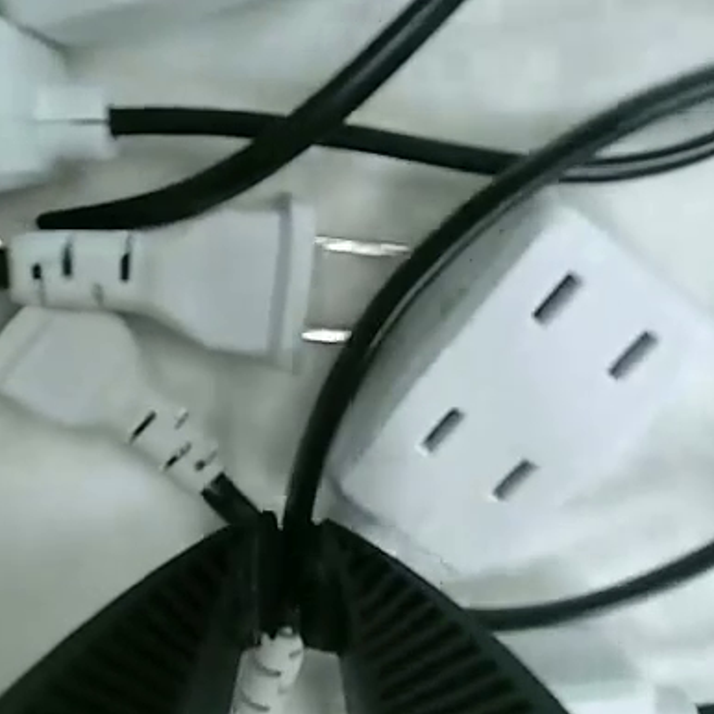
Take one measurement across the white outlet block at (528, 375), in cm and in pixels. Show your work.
Real size ≈ 5.2 cm
Edge pixels: (377, 520), (645, 265)
Size in the image = √((645 − 377)² + (520 − 265)²) = 370 px
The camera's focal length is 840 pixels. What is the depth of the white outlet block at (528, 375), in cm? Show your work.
Depth = focal length × real size / size in the image = 840 × 5.2 / 370 = 11.8 cm
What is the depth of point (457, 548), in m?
0.130
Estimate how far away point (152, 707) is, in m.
0.092
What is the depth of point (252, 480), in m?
0.139
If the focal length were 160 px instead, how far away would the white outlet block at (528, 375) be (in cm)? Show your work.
Depth = focal length × real size / size in the image = 160 × 5.2 / 370 = 2.2 cm
